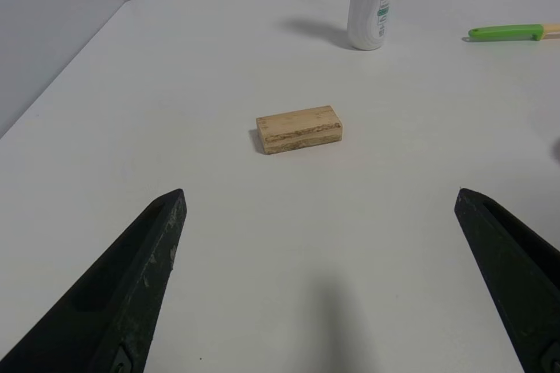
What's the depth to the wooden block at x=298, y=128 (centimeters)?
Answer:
32.3 cm
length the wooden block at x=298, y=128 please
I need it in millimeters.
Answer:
74 mm
